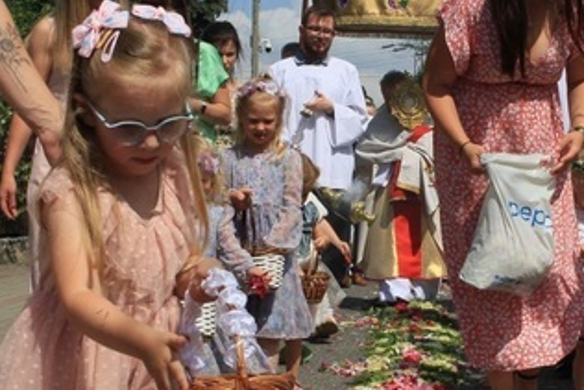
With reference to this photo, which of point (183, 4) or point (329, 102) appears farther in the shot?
point (329, 102)

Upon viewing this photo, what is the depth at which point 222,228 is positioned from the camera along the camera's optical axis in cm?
624

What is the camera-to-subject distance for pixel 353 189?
12066mm

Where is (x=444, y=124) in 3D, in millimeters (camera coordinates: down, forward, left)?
(-295, 6349, -641)

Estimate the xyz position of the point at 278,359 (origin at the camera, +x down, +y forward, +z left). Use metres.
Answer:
(0.90, 8.30, 0.08)

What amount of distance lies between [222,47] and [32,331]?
8.39 m

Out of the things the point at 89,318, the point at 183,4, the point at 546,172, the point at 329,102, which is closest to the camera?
the point at 89,318

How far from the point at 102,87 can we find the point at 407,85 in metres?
9.04

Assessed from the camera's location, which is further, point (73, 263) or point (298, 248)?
point (298, 248)

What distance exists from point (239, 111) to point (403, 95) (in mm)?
4388

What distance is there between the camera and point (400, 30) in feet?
63.2

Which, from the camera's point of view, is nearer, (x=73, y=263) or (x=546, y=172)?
(x=73, y=263)

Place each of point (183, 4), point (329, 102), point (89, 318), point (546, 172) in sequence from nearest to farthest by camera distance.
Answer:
point (89, 318) → point (546, 172) → point (183, 4) → point (329, 102)

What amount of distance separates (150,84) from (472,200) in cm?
328

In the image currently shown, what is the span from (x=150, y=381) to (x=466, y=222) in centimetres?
324

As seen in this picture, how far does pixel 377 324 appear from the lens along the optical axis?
11.0m

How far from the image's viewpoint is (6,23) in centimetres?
355

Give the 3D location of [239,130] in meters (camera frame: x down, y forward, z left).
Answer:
(-0.34, 8.02, 0.28)

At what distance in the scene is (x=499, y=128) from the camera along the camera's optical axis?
6.41 meters

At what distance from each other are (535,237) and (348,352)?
3.80 metres

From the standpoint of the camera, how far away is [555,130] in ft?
21.1

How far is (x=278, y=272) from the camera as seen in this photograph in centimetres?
776

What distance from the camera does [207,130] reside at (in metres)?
9.29
